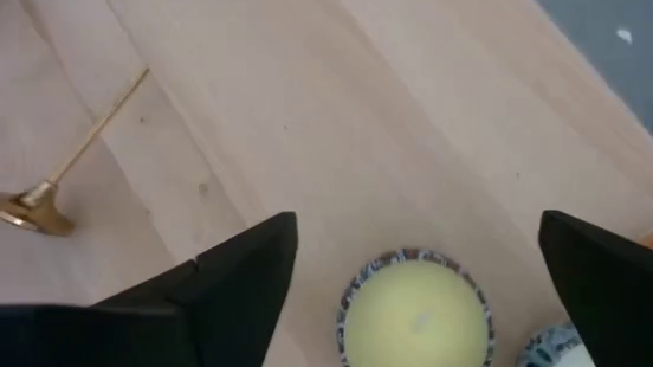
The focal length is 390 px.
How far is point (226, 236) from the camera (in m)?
0.333
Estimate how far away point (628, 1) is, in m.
1.316
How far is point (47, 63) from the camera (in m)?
0.365
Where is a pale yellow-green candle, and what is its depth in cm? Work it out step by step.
Position in the image: (416, 322)
Edge pixels: (347, 316), (483, 316)
Apparent size = 483 - 347 = 136 px
True size ≈ 6.4 cm
Depth = focal length × true size / apparent size = 390 × 6.4 / 136 = 18.4 cm
